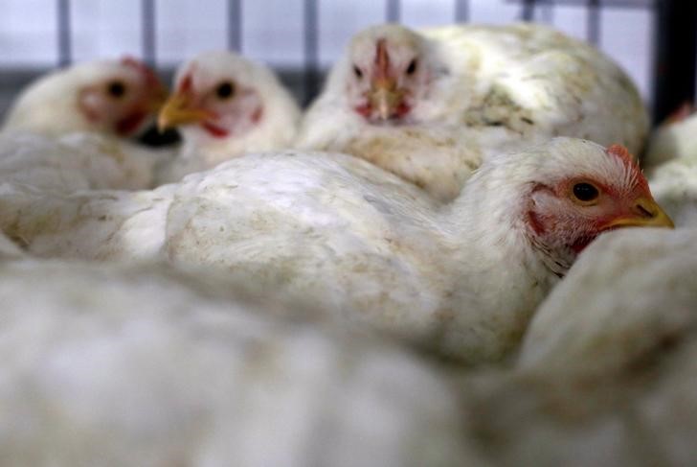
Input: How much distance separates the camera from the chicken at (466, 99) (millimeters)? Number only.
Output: 951
